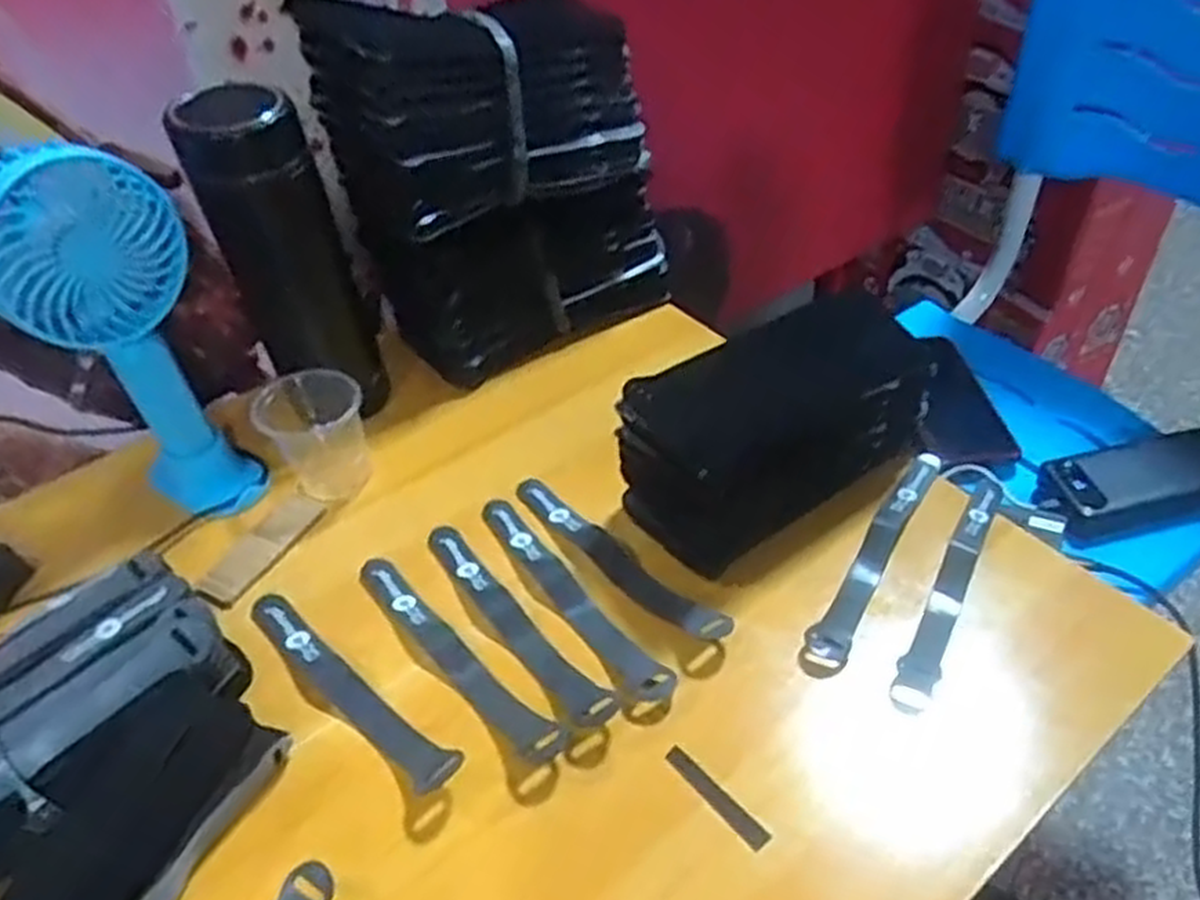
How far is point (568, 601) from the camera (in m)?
0.53
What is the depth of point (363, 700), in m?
0.48
